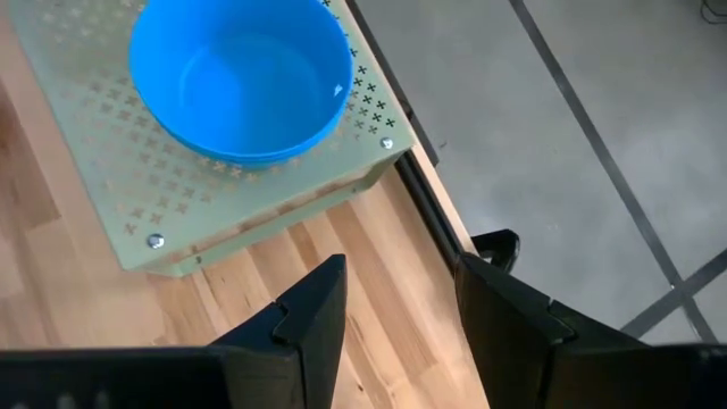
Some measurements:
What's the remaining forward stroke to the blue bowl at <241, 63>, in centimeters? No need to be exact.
Approx. 17 centimeters.
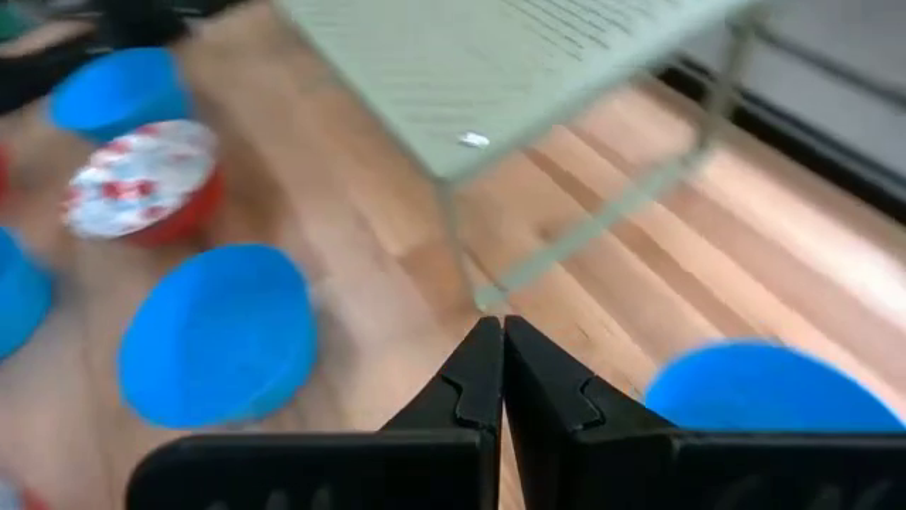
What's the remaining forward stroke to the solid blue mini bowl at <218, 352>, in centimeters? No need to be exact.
Approx. 17 centimeters.
